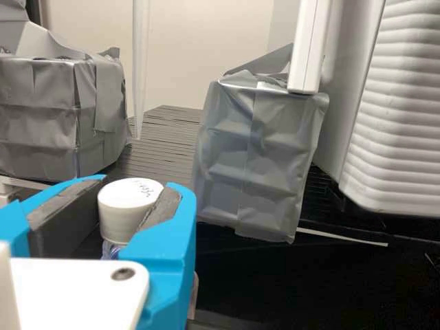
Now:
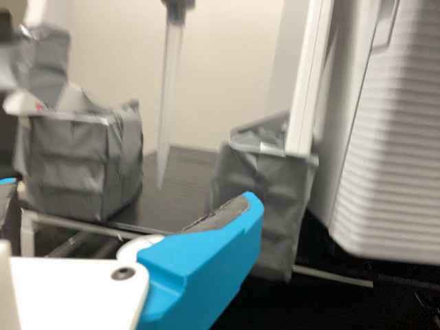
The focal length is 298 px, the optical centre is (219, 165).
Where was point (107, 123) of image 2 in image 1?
[73, 64]
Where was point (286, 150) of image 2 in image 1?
[289, 88]
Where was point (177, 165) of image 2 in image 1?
[170, 125]
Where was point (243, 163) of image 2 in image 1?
[237, 106]
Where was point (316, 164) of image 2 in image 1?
[326, 105]
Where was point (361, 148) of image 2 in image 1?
[381, 84]
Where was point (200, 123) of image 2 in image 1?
[195, 82]
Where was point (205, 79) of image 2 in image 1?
[199, 32]
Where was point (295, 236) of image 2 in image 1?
[299, 192]
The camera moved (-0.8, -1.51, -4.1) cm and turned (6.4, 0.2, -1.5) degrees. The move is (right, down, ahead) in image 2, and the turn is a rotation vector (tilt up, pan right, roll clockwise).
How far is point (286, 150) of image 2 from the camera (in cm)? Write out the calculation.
Same point in image 1: (289, 88)
Lens distortion: small
Corrected for the turn = (289, 88) rotated by (-6.4, -0.2, 1.5) degrees = (288, 124)
Parallax in y = 124 - 150 = -26 px
Pixels from centre = 124 - 165 = -41 px
Depth = (focal length * move down - pixels from centre * move ahead) / parallax = (298 * (-1.51) - (-41) * (-4.1)) / (-26) = (-449.98 - 168.1) / (-26) = -618.08 / (-26) = 23.8 cm
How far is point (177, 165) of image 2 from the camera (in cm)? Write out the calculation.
Same point in image 1: (170, 125)
Lens distortion: small
Corrected for the turn = (170, 125) rotated by (-6.4, -0.2, 1.5) degrees = (170, 157)
Parallax in y = 157 - 165 = -8 px, too small to triangulate
Depth by eye ≈ 62.1 cm
